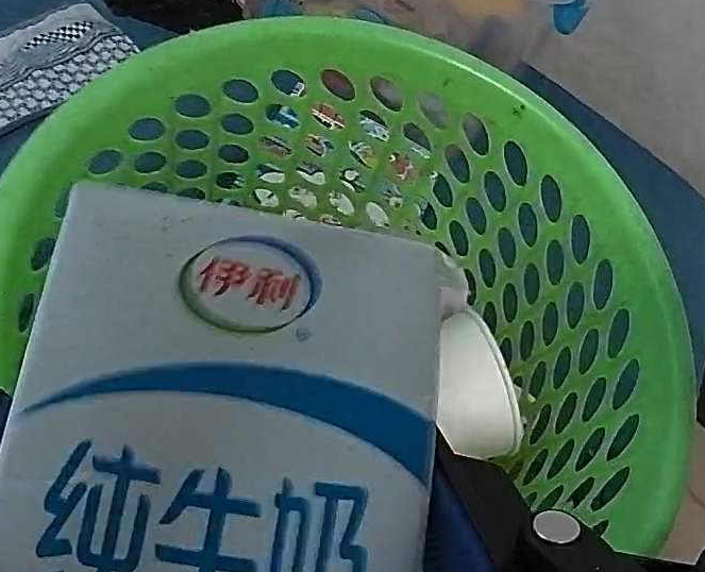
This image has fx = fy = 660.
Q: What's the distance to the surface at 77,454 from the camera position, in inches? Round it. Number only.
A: 3
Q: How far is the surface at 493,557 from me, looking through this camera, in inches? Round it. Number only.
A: 3
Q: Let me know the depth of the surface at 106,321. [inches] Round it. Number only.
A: 4
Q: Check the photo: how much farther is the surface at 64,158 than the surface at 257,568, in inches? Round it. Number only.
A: 5
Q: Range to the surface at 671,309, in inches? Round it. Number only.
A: 10
